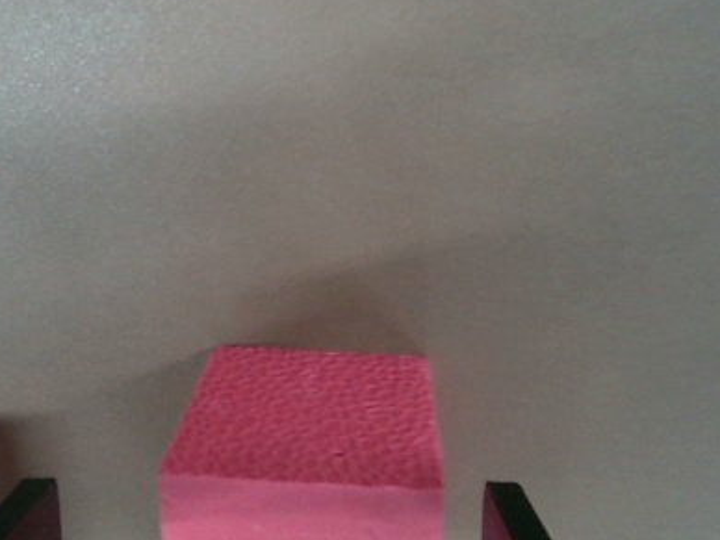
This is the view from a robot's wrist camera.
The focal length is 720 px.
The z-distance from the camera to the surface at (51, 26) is 17.3 cm.
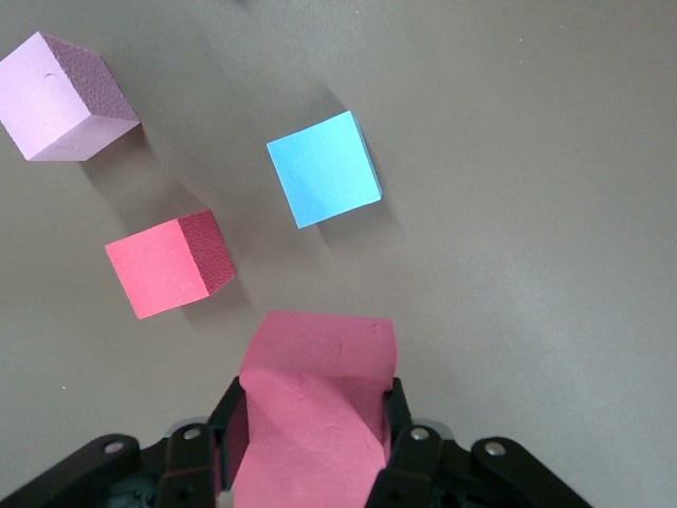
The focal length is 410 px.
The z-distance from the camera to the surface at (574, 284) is 32.8 cm.
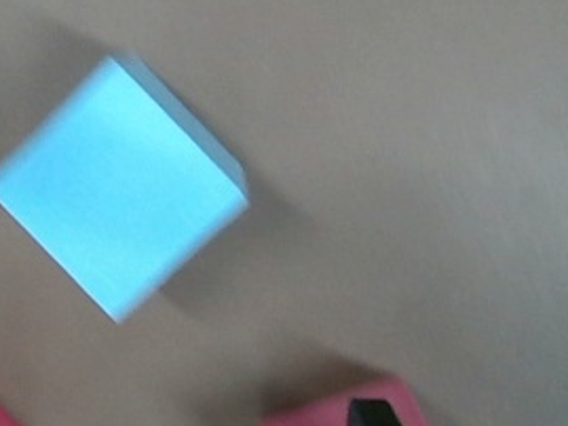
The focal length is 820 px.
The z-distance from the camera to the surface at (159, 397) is 33.3 cm.
